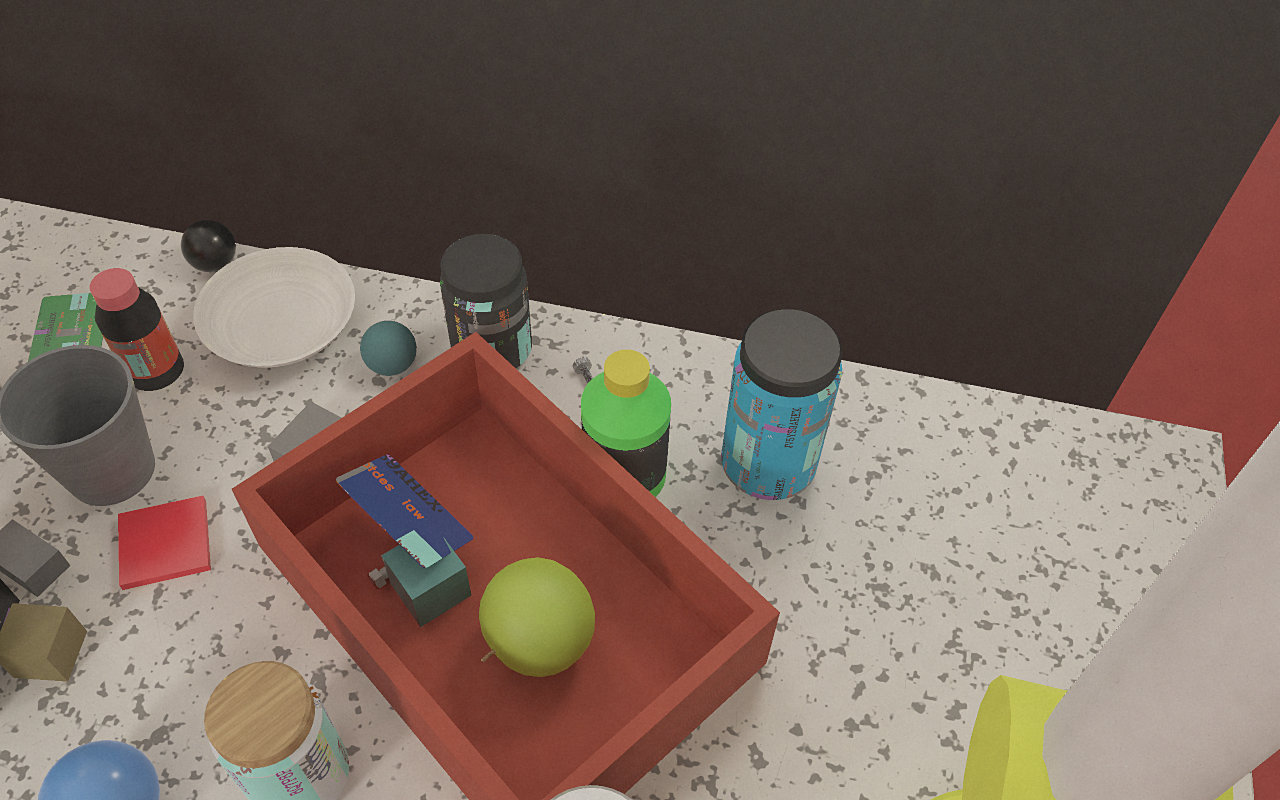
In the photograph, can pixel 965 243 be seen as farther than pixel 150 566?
Yes

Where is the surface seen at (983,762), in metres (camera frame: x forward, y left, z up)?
(0.526, -0.158, -0.167)

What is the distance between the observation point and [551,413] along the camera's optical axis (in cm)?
78.4

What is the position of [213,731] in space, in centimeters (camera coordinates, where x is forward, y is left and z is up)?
(61.1, 22.8, -17.7)

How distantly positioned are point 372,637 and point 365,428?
0.533 ft

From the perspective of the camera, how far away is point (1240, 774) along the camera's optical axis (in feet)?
1.35

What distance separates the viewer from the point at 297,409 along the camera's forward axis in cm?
87.3

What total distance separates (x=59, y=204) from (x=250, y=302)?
2.016ft

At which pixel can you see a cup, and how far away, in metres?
(73,411), 0.821 metres

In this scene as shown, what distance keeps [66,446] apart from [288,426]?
15.0cm

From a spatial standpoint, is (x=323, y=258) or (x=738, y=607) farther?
(x=323, y=258)

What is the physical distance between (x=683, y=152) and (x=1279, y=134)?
1.55 m

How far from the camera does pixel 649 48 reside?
1.01 meters

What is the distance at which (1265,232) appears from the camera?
6.411 ft

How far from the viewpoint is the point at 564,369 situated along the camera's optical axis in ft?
2.96

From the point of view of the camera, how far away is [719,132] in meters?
1.06

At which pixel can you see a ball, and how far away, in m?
(388,348), 0.863 m

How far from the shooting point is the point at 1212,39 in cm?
88.3

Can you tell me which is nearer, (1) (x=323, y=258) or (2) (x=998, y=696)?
(2) (x=998, y=696)
